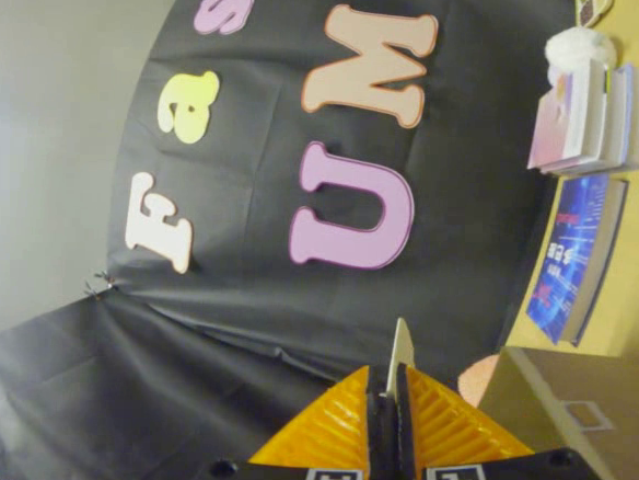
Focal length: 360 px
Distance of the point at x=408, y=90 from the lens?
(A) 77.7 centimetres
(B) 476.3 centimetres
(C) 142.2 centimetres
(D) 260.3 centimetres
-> A
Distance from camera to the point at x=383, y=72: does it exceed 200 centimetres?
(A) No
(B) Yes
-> A
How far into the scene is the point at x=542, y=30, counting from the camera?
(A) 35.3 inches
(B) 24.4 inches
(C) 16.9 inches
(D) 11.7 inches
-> B
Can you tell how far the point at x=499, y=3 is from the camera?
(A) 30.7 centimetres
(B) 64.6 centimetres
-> B
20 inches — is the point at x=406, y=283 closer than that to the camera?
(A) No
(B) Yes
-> A
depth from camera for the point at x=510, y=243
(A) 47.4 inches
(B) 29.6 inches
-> B
